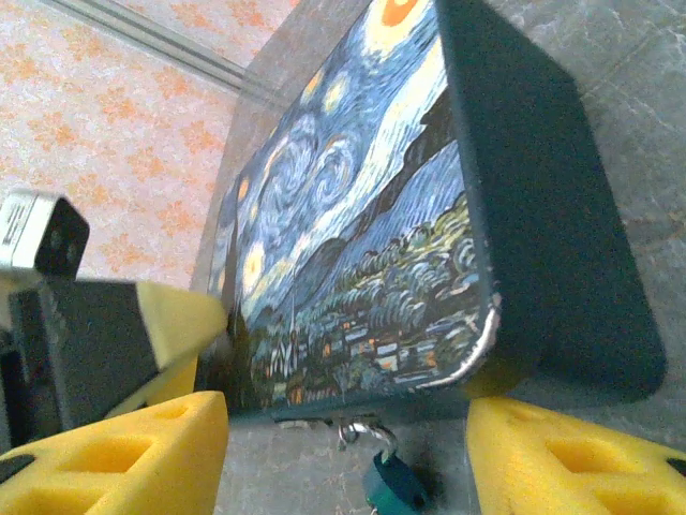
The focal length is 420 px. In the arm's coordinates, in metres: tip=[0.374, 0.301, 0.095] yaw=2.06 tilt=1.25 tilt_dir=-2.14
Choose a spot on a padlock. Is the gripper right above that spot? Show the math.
Padlock: pixel (393, 490)
Going straight down, the gripper lands at: (355, 412)
Error right in the picture ≈ -0.051 m (as if seen from straight overhead; perspective puts the point's pixel right of the landing spot)
Error up in the picture ≈ -0.016 m
Picture right, in the arm's axes = (cos(yaw), sin(yaw)) = (cos(2.06), sin(2.06)) = (-0.470, 0.883)
Picture up, in the arm's axes = (-sin(yaw), cos(yaw)) = (-0.883, -0.470)
Move = error right × picture right + error up × picture up = -0.051 × (-0.470, 0.883) + (-0.016) × (-0.883, -0.470) = (0.038, -0.038) m
Target = tip + move = (0.374, 0.301) + (0.038, -0.038) = (0.412, 0.263) m
Distance to move = √(0.038² + (-0.038)²) = 0.054 m
Lined up (within 0.02 m)? 0.054 ≥ 0.02, so no
